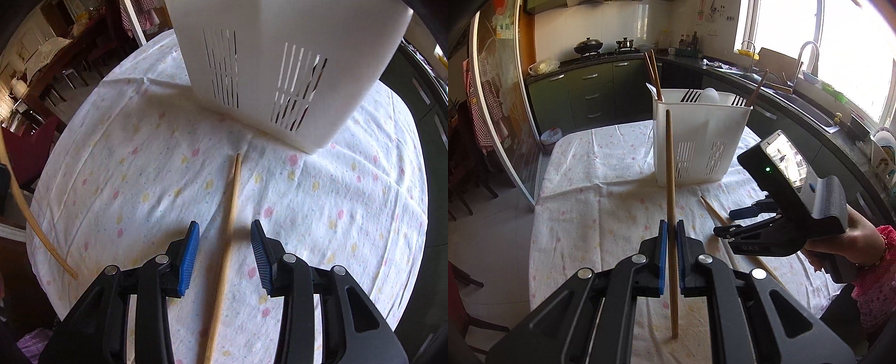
When the floral tablecloth at x=126, y=173 and the caddy at x=280, y=56 are compared by distance to the camera, the closer is the caddy.
The 3D distance between the floral tablecloth at x=126, y=173 and the point at x=354, y=100 comes to 0.196 m.
From where the picture was taken, the point at x=244, y=279 is about 0.117 m away.
As far as I can tell, the point at x=168, y=140 is 0.161 m from the camera.
From the camera, the point at x=140, y=254 is more distant than the point at x=354, y=100 by 0.060 m.
The point at x=206, y=319 has a depth from the camera of 0.108 m.
